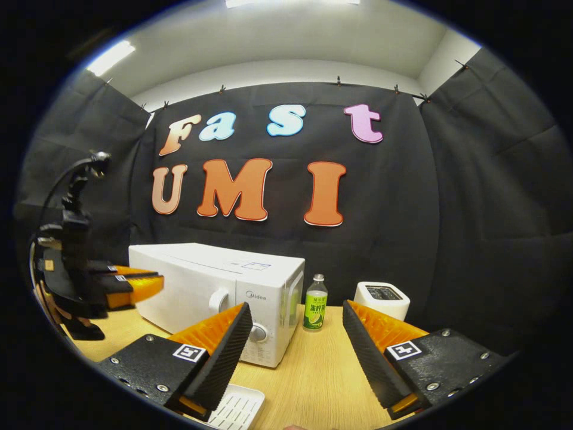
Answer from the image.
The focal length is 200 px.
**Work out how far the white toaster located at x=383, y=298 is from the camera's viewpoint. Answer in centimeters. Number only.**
37.8

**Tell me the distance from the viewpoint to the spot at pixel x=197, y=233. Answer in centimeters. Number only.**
81.6

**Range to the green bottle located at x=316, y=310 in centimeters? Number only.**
47.0

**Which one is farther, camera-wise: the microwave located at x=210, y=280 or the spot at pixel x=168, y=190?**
spot at pixel x=168, y=190

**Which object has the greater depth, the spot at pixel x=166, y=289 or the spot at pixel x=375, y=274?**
spot at pixel x=375, y=274

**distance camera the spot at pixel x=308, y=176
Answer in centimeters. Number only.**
76.3

